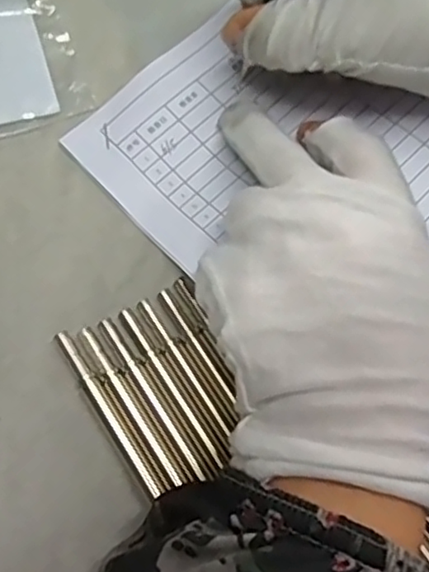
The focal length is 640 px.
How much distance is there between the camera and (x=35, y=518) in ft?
0.740

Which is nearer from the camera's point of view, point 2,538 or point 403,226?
point 403,226

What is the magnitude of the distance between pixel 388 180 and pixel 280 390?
7.9 cm

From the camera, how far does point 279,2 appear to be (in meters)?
0.218

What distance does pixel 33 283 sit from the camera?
9.67 inches

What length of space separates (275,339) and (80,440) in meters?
0.089

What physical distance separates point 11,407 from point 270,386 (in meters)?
0.102

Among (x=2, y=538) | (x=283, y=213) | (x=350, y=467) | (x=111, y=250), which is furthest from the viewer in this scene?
(x=111, y=250)

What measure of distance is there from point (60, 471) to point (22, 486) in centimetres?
1.4

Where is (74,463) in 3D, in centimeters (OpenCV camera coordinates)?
(-4.9, 6.2, 23.0)

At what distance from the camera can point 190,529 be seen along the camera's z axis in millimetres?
174

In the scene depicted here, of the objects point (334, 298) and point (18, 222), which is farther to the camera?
point (18, 222)

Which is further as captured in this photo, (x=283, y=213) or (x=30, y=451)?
(x=30, y=451)

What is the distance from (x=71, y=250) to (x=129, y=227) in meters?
0.024

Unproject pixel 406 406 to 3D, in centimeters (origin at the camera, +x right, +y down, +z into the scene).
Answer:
(5.4, 3.4, 18.2)

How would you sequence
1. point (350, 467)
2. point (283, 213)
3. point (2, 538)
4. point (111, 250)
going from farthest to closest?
point (111, 250) → point (2, 538) → point (283, 213) → point (350, 467)

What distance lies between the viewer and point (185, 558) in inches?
6.62

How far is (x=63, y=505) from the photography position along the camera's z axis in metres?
0.227

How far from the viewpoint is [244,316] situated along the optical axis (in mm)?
189

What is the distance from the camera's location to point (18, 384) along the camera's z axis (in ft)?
0.776

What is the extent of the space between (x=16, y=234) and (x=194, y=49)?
106mm

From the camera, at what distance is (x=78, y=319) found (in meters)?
0.240

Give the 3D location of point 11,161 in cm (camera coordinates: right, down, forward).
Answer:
(-8.2, -5.0, 25.7)
